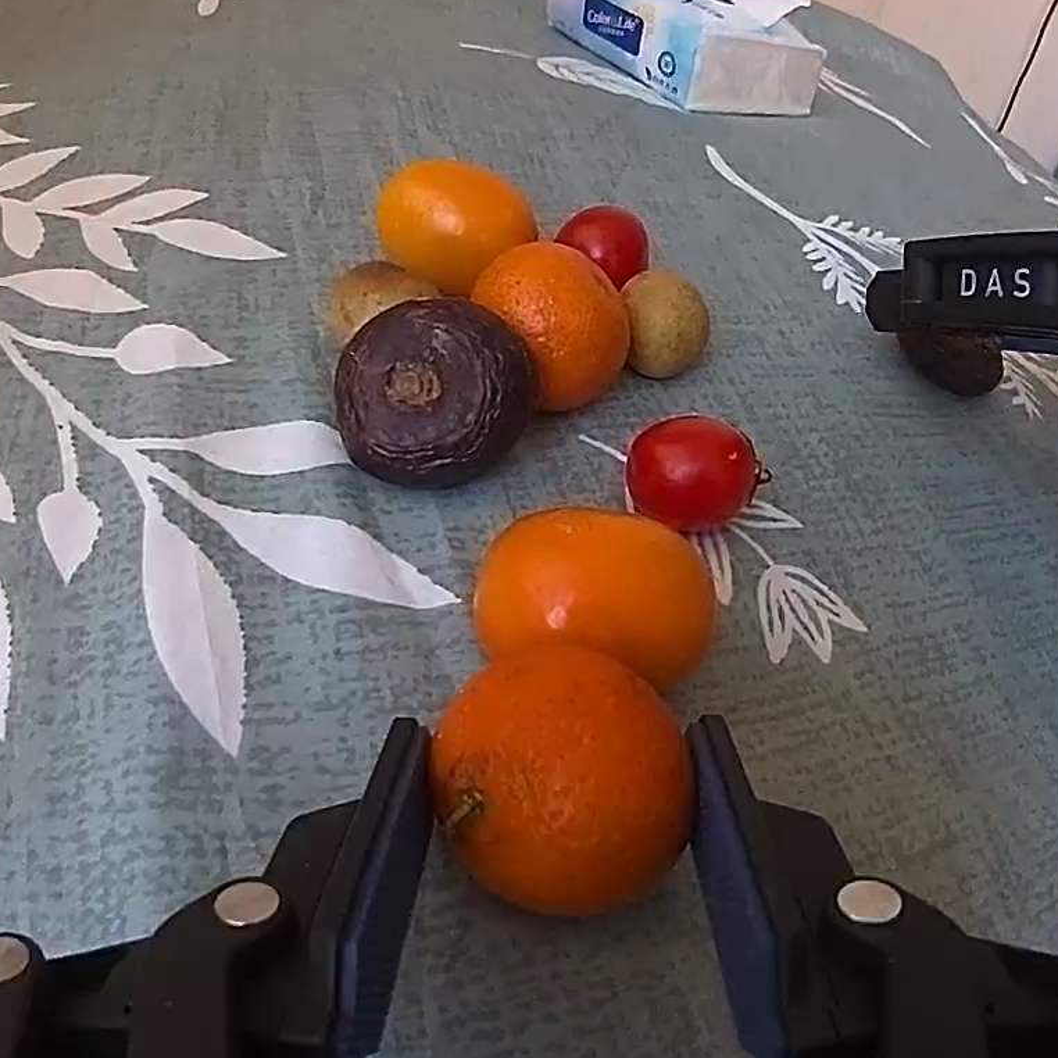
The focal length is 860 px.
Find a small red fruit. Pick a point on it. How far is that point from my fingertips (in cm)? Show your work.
Where the fingertips would meet: at (555, 745), depth ≈ 13.1 cm
Small red fruit: at (693, 474), depth ≈ 17.8 cm
Forward = object depth - fingertip depth = 17.8 - 13.1 = 4.7 cm
Right of the fingertips ≈ 2.9 cm
Down from the fingertips ≈ -4.5 cm
Straight-line distance = √(forward² + right² + down²) = √(4.7² + 2.9² + (-4.5)²) = 7.1 cm
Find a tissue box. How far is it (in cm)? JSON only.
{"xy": [654, 22], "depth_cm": 35.0}
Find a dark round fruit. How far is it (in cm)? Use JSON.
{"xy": [955, 360], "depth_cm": 24.6}
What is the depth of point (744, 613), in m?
0.179
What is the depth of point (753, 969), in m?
0.074
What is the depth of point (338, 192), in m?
0.252
